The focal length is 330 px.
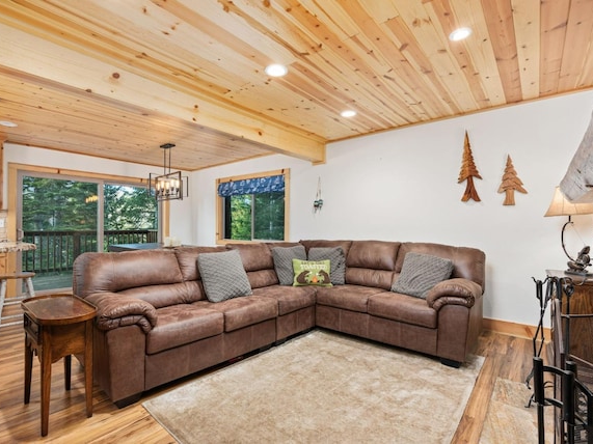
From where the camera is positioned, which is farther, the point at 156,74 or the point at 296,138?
the point at 296,138

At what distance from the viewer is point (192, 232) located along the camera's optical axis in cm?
724

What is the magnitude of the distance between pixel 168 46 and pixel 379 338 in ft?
10.0

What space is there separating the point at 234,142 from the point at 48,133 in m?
2.47

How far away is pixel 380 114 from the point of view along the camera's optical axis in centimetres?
385

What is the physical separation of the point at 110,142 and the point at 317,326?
156 inches

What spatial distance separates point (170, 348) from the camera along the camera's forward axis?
2338mm

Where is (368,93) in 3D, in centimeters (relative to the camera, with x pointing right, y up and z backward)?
(69, 125, -325)

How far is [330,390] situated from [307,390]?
6.5 inches

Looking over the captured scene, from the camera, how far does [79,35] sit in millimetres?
2160

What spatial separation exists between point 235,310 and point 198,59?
2.04 metres

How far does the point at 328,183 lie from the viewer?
5.02m

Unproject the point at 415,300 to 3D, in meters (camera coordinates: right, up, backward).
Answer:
(1.12, -0.74, -3.17)

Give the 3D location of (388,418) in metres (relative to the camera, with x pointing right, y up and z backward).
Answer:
(0.57, -1.22, -2.08)

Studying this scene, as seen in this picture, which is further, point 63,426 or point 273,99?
point 273,99

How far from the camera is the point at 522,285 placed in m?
3.53

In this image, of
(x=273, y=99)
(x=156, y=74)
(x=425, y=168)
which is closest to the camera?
(x=156, y=74)

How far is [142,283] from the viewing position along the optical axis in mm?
2812

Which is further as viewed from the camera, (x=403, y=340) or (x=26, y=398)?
(x=403, y=340)

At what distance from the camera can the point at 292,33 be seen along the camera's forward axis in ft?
7.22

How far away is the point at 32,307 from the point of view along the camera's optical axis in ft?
6.63

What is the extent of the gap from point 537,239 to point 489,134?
121 centimetres

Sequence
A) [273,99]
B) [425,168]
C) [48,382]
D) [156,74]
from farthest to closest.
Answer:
[425,168], [273,99], [156,74], [48,382]
